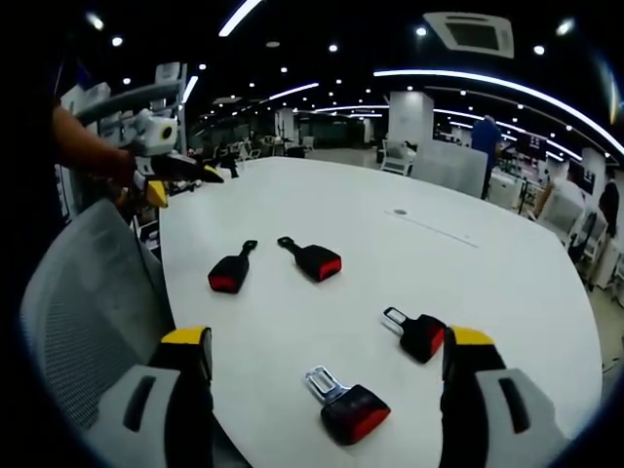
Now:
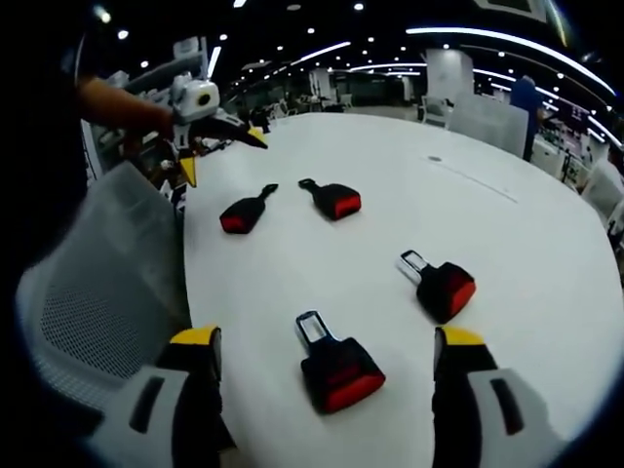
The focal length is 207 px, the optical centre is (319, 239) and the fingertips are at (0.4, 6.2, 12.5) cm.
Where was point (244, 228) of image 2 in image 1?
[233, 288]
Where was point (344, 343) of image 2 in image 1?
[353, 389]
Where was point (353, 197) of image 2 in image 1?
[334, 260]
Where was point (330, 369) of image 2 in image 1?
[347, 409]
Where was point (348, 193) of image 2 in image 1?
[329, 256]
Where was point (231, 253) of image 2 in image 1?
[224, 312]
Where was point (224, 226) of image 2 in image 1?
[212, 285]
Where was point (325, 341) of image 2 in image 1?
[336, 391]
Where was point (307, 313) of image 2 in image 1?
[315, 370]
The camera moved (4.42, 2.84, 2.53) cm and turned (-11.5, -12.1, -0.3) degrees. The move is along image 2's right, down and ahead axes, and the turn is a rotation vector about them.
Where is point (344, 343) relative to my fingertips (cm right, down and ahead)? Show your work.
Match in image 1: (353, 389)
Lens distortion: too large to triangulate
Estimated depth ~ 13.3 cm
Right of the camera ~ 1.8 cm
Down from the camera ~ 7.4 cm
From the fingertips = (right, down, depth) - fingertips = (1.8, 7.4, 13.3) - (0.4, 6.2, 12.5) = (1.4, 1.2, 0.8) cm
Would the fingertips close on that exact spot? maybe
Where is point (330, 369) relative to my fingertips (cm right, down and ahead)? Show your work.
Match in image 1: (347, 409)
Lens distortion: too large to triangulate
Estimated depth ~ 11.5 cm
Right of the camera ~ 0.7 cm
Down from the camera ~ 8.4 cm
From the fingertips = (right, down, depth) - fingertips = (0.7, 8.4, 11.5) - (0.4, 6.2, 12.5) = (0.3, 2.2, -1.0) cm
Would the fingertips close on that exact spot? no
